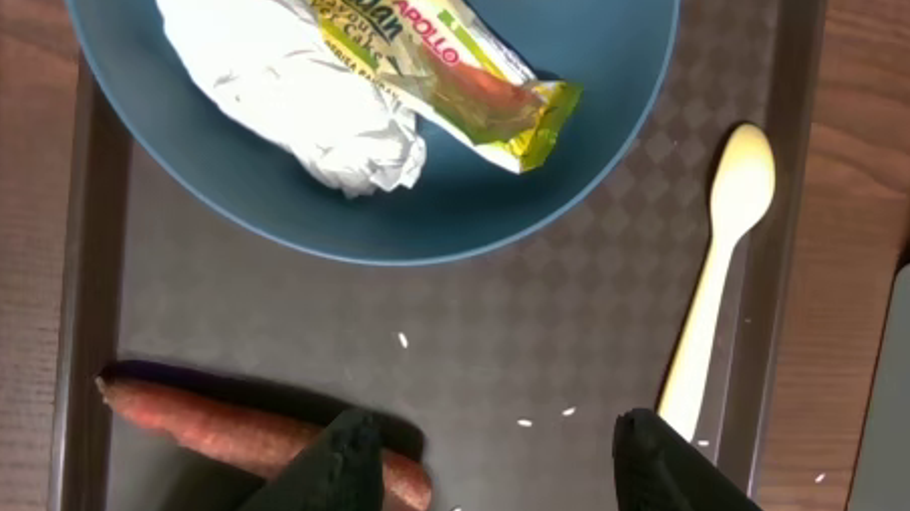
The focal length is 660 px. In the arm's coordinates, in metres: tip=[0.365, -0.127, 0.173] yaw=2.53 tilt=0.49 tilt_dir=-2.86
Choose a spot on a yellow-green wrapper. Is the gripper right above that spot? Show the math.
Yellow-green wrapper: at (417, 19)
Going straight down, the gripper lands at: (349, 262)
Offset right in the picture ≈ 0.024 m
Offset up in the picture ≈ 0.094 m
Picture right, in the arm's axes = (cos(yaw), sin(yaw)) = (cos(2.53), sin(2.53)) = (-0.819, 0.574)
Picture up, in the arm's axes = (-sin(yaw), cos(yaw)) = (-0.574, -0.819)
Move = offset right × picture right + offset up × picture up = 0.024 × (-0.819, 0.574) + 0.094 × (-0.574, -0.819) = (-0.074, -0.063) m
Goal = tip + move = (0.365, -0.127) + (-0.074, -0.063) = (0.291, -0.190) m
Length of the move = √((-0.074)² + (-0.063)²) = 0.097 m
Lined up (within 0.02 m)? 0.097 ≥ 0.02, so no
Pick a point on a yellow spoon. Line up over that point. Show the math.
Yellow spoon: at (719, 280)
Going straight down, the gripper lands at: (349, 262)
Offset right in the picture ≈ 0.172 m
Offset up in the picture ≈ -0.016 m
Picture right, in the arm's axes = (cos(yaw), sin(yaw)) = (cos(2.53), sin(2.53)) = (-0.819, 0.574)
Picture up, in the arm's axes = (-sin(yaw), cos(yaw)) = (-0.574, -0.819)
Move = offset right × picture right + offset up × picture up = 0.172 × (-0.819, 0.574) + (-0.016) × (-0.574, -0.819) = (-0.132, 0.112) m
Goal = tip + move = (0.365, -0.127) + (-0.132, 0.112) = (0.233, -0.015) m
Length of the move = √((-0.132)² + 0.112²) = 0.173 m
Lined up already (within 0.02 m)? 0.173 ≥ 0.02, so no
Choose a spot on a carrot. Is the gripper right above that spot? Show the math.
Carrot: at (228, 423)
Going straight down, the gripper lands at: (349, 262)
Offset right in the picture ≈ -0.046 m
Offset up in the picture ≈ -0.056 m
Picture right, in the arm's axes = (cos(yaw), sin(yaw)) = (cos(2.53), sin(2.53)) = (-0.819, 0.574)
Picture up, in the arm's axes = (-sin(yaw), cos(yaw)) = (-0.574, -0.819)
Move = offset right × picture right + offset up × picture up = -0.046 × (-0.819, 0.574) + (-0.056) × (-0.574, -0.819) = (0.070, 0.019) m
Goal = tip + move = (0.365, -0.127) + (0.070, 0.019) = (0.435, -0.108) m
Length of the move = √(0.070² + 0.019²) = 0.073 m
Lined up (within 0.02 m)? 0.073 ≥ 0.02, so no
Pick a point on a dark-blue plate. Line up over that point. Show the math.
Dark-blue plate: at (619, 41)
Going straight down, the gripper lands at: (349, 262)
Offset right in the picture ≈ 0.101 m
Offset up in the picture ≈ 0.088 m
Picture right, in the arm's axes = (cos(yaw), sin(yaw)) = (cos(2.53), sin(2.53)) = (-0.819, 0.574)
Picture up, in the arm's axes = (-sin(yaw), cos(yaw)) = (-0.574, -0.819)
Move = offset right × picture right + offset up × picture up = 0.101 × (-0.819, 0.574) + 0.088 × (-0.574, -0.819) = (-0.133, -0.014) m
Goal = tip + move = (0.365, -0.127) + (-0.133, -0.014) = (0.232, -0.141) m
Length of the move = √((-0.133)² + (-0.014)²) = 0.134 m
Lined up already (within 0.02 m)? 0.134 ≥ 0.02, so no
